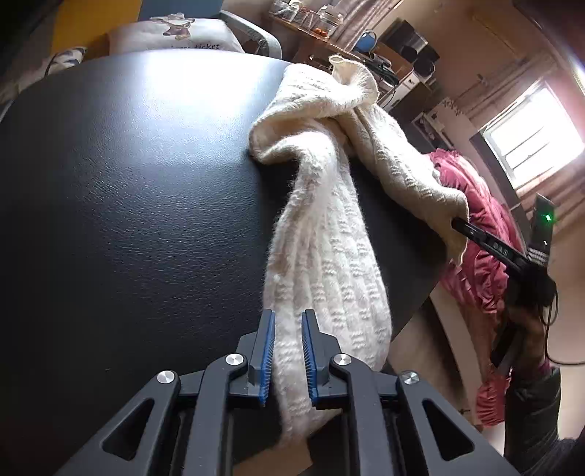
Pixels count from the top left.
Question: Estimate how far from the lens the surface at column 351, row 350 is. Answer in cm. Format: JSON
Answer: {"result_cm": 14.0}

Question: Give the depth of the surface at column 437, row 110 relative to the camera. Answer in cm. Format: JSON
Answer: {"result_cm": 170.1}

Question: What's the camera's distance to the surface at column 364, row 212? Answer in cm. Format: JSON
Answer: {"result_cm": 23.8}

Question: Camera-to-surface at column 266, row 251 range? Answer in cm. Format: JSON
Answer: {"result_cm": 16.4}

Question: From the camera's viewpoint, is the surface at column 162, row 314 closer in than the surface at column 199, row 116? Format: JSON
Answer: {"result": true}

